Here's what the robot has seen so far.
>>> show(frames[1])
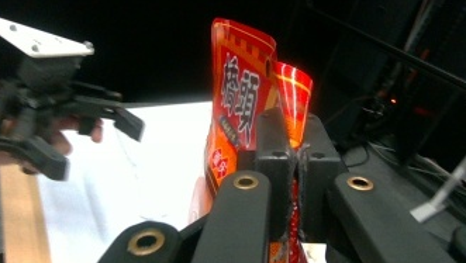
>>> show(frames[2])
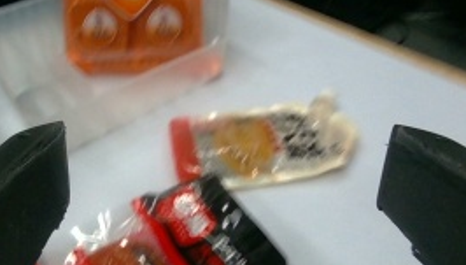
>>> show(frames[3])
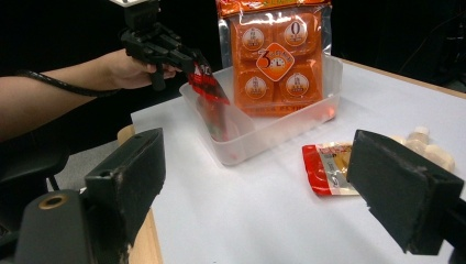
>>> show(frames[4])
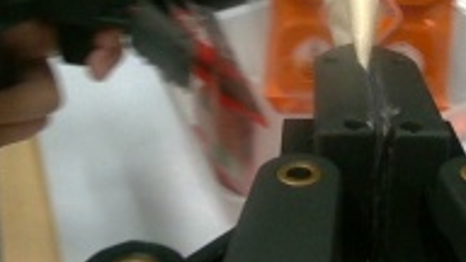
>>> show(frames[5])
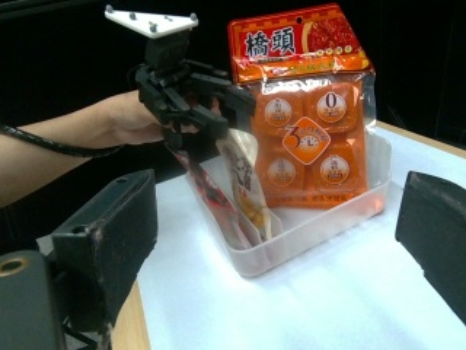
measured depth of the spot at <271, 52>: 1.4 ft
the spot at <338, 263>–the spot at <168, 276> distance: 0.7 ft
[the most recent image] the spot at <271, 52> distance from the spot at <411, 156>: 0.9 ft
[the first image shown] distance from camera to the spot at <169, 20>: 4.3 ft
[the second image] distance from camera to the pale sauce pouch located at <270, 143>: 1.1 ft
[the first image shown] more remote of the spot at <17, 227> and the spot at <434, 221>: the spot at <434, 221>
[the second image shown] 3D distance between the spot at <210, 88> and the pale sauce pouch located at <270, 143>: 0.4 ft
